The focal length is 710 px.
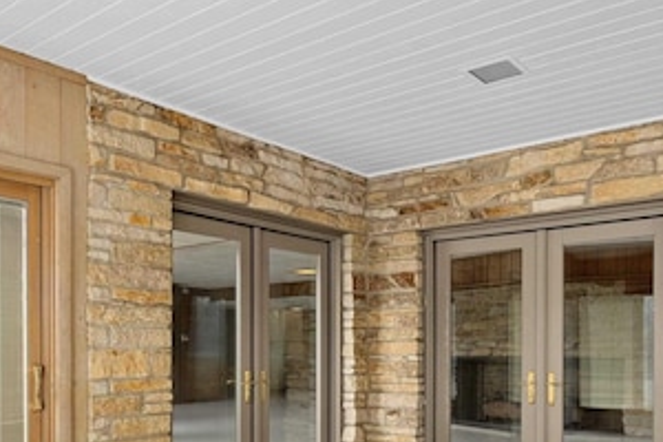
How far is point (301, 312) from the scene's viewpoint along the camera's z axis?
221 inches

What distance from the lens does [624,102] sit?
4.52m

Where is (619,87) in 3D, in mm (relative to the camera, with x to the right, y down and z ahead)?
(1640, -741, 4253)

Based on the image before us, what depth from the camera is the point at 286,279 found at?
5499 millimetres

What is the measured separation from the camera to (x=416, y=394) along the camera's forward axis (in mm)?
5667

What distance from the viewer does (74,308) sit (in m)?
3.77

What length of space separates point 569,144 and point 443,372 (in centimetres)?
200

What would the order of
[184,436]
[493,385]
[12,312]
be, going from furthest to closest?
[493,385] > [184,436] > [12,312]

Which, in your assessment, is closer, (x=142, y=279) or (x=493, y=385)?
(x=142, y=279)

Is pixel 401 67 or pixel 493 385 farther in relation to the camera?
pixel 493 385

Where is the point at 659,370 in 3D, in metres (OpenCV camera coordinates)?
(2.15, 0.99, 4.66)

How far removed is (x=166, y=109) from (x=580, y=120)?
2.67 m

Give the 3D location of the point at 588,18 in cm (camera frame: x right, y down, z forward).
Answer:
(116, -89, 340)

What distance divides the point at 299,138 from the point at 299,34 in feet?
5.51

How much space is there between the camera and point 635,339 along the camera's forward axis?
4835 millimetres

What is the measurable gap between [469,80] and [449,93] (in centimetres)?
22

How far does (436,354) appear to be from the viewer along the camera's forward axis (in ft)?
18.9

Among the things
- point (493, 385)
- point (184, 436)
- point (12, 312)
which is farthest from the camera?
point (493, 385)

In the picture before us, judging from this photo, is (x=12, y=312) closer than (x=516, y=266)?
Yes

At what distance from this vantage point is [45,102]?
12.5 ft

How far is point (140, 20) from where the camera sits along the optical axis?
11.1ft

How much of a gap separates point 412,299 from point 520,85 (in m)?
2.18

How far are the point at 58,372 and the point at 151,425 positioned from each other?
729 mm
